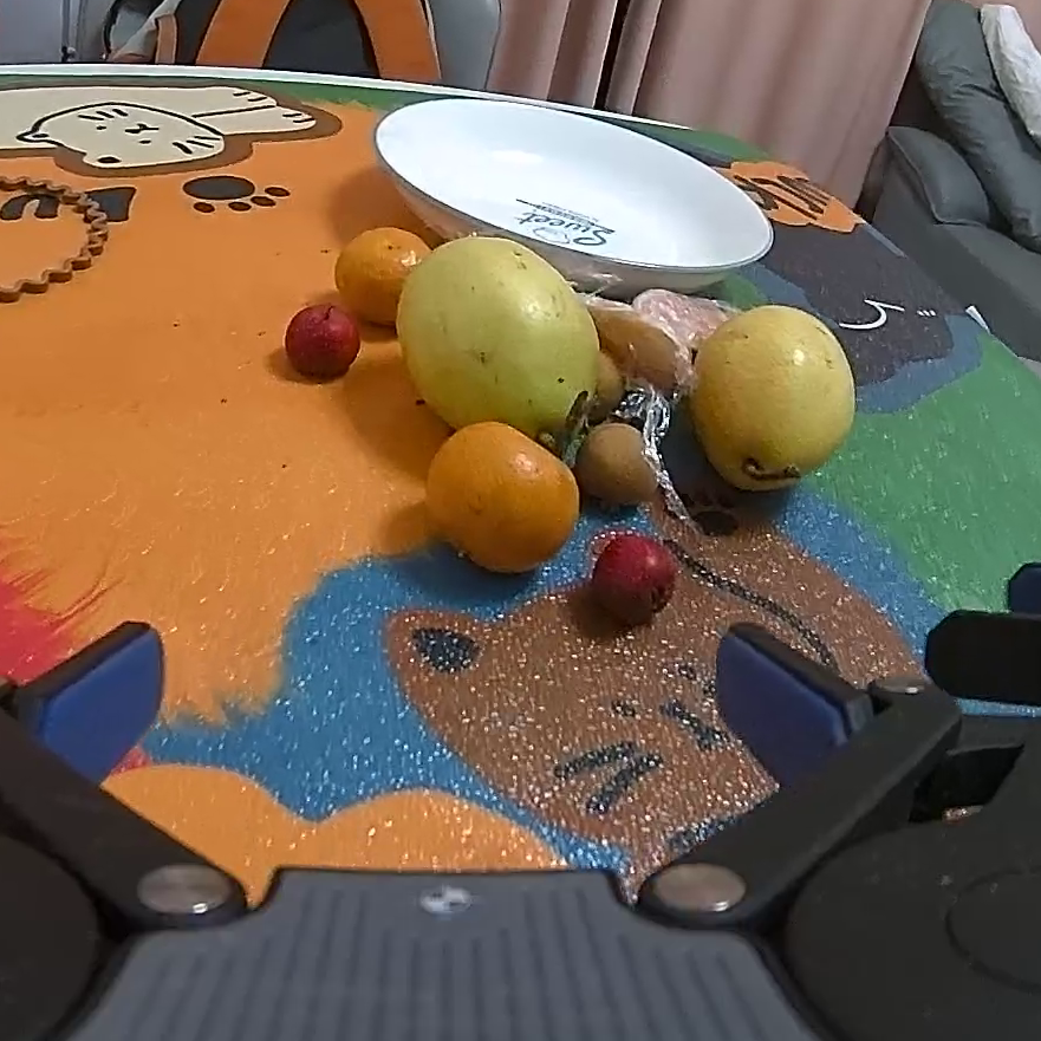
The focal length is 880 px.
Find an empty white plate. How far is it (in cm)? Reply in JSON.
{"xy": [570, 189], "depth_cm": 48.8}
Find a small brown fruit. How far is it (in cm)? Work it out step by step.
Pixel: (615, 459)
Opposite edges: (597, 424), (630, 506)
Size in pixels = sqrt((630 - 597)^2 + (506 - 424)^2) = 88 px
Physical size: about 2.8 cm
Depth = focal length * physical size / size in pixels = 880 * 2.8 / 88 = 28.0 cm
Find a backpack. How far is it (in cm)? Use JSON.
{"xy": [285, 13], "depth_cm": 82.2}
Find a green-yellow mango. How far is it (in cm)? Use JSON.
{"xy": [495, 333], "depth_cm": 26.4}
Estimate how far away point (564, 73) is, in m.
1.725
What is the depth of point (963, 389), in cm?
41.6
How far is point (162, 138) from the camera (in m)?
0.476
